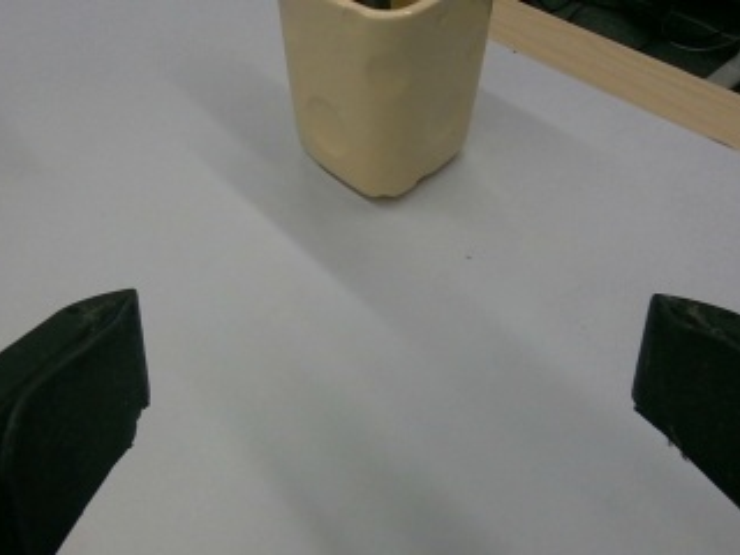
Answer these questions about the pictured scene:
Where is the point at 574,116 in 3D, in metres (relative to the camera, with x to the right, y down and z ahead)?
(0.131, -0.103, 0.328)

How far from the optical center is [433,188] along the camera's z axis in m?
0.29

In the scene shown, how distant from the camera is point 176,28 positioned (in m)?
0.40

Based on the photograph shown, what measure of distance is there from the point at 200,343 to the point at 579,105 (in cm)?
27.9

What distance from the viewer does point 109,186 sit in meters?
0.30

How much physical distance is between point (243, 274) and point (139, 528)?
123mm

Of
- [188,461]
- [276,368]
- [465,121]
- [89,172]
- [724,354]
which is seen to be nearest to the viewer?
[724,354]

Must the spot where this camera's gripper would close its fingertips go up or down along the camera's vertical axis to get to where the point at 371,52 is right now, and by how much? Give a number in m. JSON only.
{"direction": "up", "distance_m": 0.099}

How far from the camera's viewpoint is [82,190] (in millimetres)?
296

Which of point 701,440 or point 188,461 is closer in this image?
point 701,440

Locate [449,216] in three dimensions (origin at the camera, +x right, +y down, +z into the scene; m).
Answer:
(0.044, -0.034, 0.281)

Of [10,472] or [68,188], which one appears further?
[68,188]

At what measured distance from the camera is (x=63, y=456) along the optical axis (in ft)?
0.20

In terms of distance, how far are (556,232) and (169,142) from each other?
0.24 metres

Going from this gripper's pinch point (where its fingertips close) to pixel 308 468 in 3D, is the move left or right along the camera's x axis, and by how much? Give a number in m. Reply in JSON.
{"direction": "left", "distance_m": 0.028}

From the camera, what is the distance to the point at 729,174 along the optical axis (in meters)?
0.29

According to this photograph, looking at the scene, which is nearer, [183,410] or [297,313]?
[183,410]

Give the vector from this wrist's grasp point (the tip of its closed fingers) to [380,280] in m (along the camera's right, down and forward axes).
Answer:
(0.002, -0.005, 0.144)

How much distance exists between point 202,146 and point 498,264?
19.7 cm

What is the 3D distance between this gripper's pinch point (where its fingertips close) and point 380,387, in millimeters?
119

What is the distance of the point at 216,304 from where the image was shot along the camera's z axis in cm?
24.9

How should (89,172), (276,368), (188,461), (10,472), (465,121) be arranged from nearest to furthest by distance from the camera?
1. (10,472)
2. (188,461)
3. (276,368)
4. (465,121)
5. (89,172)

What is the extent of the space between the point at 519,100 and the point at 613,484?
0.24m

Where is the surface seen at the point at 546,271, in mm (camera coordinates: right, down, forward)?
(89, -3, 259)

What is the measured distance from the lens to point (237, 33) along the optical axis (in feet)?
1.29

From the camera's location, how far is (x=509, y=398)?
221 millimetres

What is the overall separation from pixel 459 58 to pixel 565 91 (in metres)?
0.14
